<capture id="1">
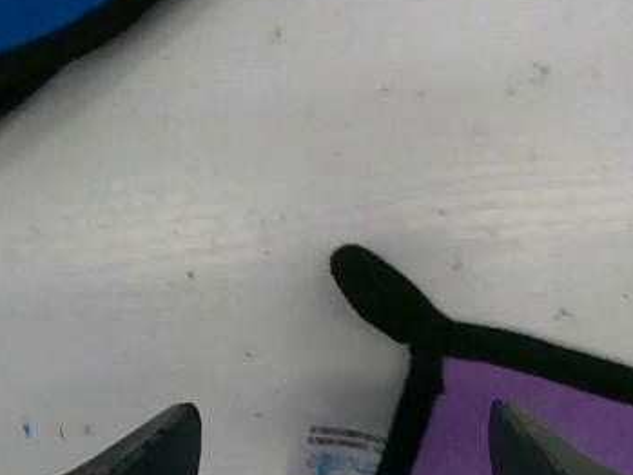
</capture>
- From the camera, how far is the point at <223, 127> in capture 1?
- 20.7 centimetres
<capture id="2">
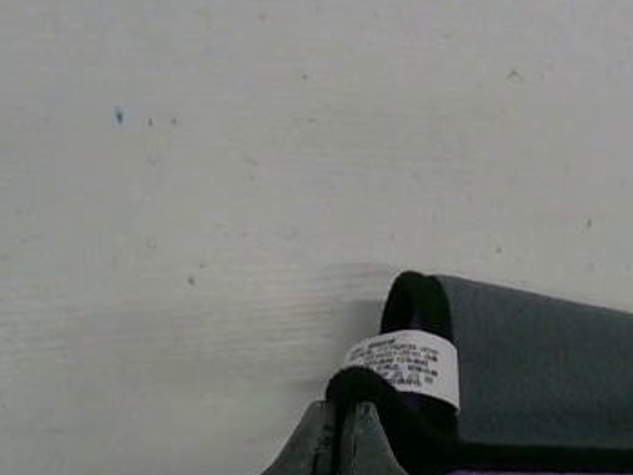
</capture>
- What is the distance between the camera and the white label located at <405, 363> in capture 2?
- 17.1 centimetres
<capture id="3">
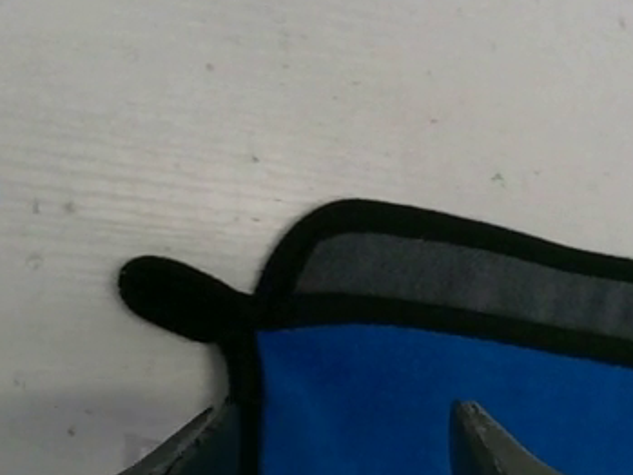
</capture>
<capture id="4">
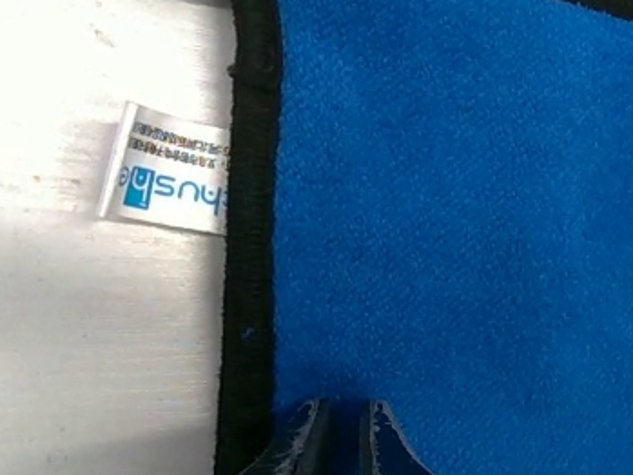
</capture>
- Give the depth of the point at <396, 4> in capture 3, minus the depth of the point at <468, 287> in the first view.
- 3.7 centimetres
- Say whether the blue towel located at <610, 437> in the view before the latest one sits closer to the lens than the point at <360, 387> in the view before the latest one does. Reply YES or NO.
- NO
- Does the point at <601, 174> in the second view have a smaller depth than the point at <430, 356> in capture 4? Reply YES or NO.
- NO
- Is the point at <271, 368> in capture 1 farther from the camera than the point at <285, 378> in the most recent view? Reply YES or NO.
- YES
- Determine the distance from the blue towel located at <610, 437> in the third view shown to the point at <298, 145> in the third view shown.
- 16.5 centimetres
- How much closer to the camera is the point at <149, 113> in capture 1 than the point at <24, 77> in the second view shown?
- 4.7 centimetres
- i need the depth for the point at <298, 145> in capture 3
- 21.7 centimetres
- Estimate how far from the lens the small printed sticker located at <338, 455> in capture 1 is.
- 19.9 centimetres
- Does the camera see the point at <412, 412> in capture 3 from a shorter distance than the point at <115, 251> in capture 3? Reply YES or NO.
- NO
